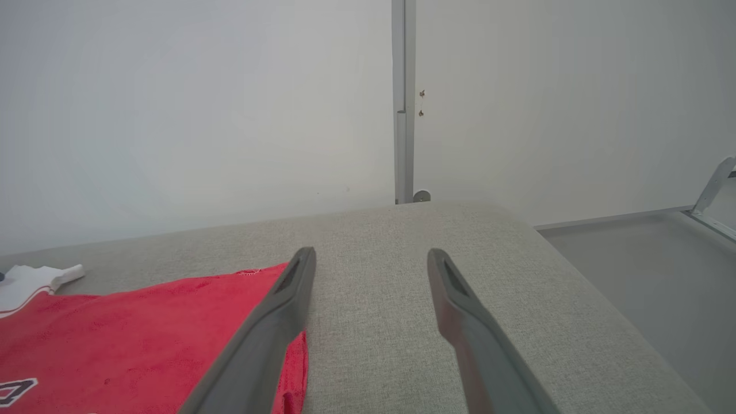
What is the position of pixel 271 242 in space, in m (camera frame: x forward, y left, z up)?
(0.346, 0.115, -0.043)

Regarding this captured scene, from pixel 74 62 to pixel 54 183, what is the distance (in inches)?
8.92

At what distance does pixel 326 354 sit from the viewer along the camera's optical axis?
222 millimetres

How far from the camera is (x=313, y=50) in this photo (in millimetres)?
448

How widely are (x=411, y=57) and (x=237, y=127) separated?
322 mm

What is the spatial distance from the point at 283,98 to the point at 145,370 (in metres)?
0.403

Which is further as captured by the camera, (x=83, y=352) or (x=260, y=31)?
(x=260, y=31)

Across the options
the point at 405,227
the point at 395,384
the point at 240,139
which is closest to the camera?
the point at 395,384

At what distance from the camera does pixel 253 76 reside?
451 mm

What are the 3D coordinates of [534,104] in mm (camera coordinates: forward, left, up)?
(559, -335, 205)

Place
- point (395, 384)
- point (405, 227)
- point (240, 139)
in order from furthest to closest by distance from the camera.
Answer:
point (240, 139) > point (405, 227) > point (395, 384)

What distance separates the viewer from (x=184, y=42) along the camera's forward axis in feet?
1.379

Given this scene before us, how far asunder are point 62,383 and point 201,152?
37.4cm

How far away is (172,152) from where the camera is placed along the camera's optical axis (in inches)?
19.24

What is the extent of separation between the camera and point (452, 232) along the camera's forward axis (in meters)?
0.339

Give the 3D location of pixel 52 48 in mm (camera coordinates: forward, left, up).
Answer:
(396, 471, 239)

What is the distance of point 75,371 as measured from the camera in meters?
0.219

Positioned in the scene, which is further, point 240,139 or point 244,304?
point 240,139

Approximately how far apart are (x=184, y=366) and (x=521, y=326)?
0.268 metres

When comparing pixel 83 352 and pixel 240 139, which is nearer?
pixel 83 352

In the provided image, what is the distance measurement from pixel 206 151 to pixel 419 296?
44.4 centimetres

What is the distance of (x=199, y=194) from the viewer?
1.762 ft

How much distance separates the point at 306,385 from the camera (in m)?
0.203
